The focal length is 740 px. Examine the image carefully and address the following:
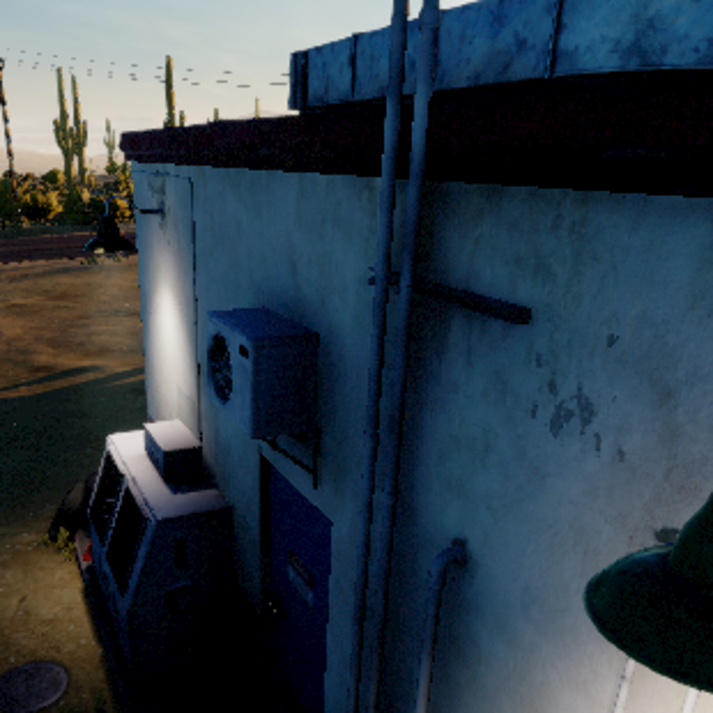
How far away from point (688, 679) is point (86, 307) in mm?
21724

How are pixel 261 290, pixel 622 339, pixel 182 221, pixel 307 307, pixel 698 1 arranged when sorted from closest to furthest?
pixel 622 339 → pixel 698 1 → pixel 307 307 → pixel 261 290 → pixel 182 221

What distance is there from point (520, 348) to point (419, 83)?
1.01 meters

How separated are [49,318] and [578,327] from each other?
778 inches

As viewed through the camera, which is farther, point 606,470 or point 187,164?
point 187,164

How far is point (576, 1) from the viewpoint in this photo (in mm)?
3790

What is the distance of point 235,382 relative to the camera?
404 cm

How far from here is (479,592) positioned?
2901mm

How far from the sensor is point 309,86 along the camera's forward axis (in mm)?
6224

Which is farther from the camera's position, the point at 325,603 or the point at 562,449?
the point at 325,603

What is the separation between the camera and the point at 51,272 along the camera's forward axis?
85.8 feet

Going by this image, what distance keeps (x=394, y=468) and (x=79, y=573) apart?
5560mm

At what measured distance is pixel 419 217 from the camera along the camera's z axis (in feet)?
9.74

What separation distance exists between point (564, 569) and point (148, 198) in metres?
5.84

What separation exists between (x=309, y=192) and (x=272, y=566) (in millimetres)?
2679

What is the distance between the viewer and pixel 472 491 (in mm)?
2912

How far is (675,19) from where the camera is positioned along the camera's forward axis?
360cm

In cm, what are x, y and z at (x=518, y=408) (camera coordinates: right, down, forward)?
(54, 20, 266)

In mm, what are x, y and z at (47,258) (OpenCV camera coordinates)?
(-12289, -3812, 28778)

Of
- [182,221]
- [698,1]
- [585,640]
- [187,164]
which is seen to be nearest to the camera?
[585,640]

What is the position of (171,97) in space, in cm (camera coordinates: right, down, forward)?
(-1544, -2058, 6296)

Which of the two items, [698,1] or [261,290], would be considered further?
[261,290]

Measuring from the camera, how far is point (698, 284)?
6.74 ft
